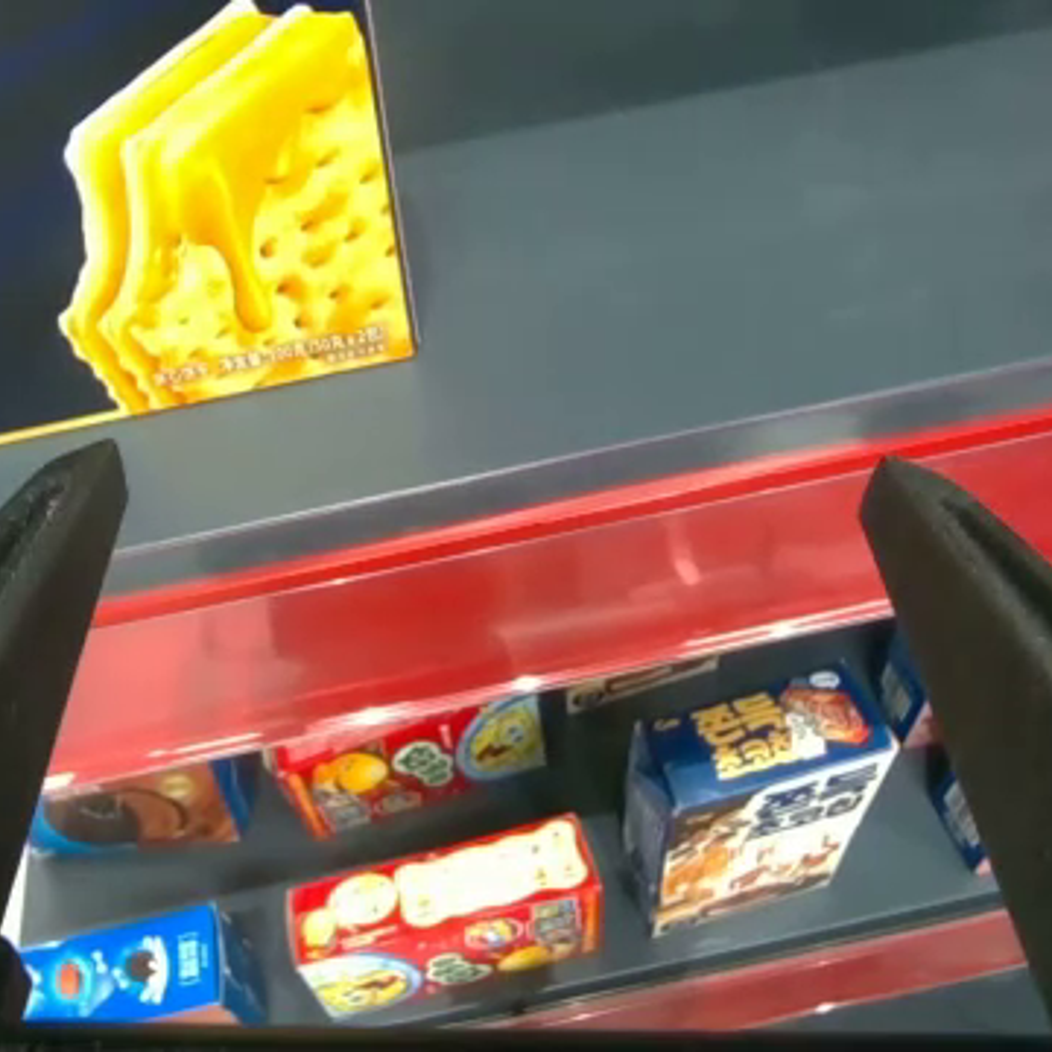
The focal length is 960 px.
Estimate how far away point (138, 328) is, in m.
0.200
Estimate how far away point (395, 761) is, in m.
0.517
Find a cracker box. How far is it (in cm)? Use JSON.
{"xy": [413, 924], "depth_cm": 44.3}
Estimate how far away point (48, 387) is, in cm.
20.7
